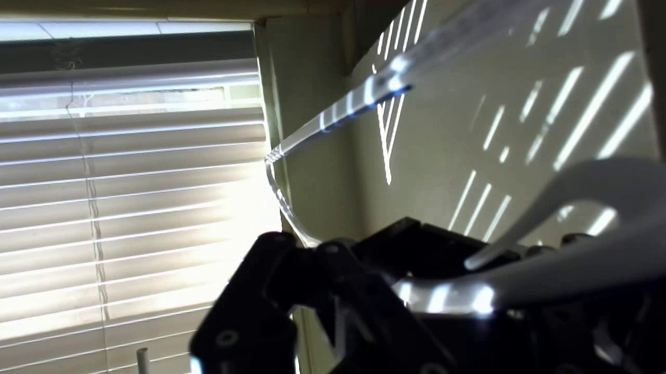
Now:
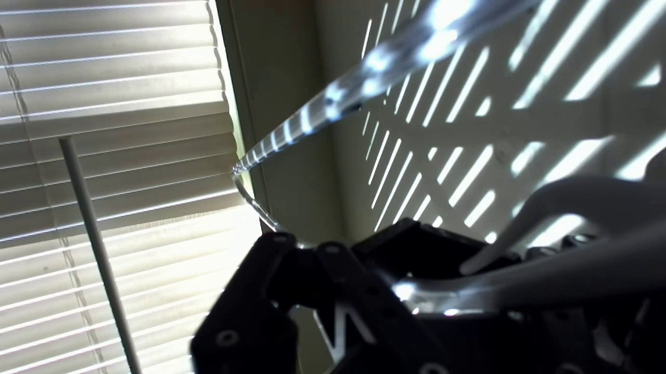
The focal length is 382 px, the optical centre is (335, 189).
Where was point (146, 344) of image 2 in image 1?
out of view
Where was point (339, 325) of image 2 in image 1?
moved
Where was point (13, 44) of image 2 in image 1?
[108, 264]
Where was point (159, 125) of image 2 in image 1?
hidden
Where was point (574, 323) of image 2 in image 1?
on the gripper
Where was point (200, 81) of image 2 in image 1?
hidden
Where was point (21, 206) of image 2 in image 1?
out of view
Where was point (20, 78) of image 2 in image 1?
[108, 293]
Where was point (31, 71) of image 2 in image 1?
[118, 286]
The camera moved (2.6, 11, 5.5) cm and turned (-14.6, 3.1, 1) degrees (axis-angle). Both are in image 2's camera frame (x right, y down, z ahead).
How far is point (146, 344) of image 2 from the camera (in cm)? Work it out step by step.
In image 1: out of view, so can't triangulate
Depth by eye: about 40.4 cm
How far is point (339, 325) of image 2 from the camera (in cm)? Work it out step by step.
In image 1: it moved, so can't triangulate
Depth by eye: about 11.9 cm
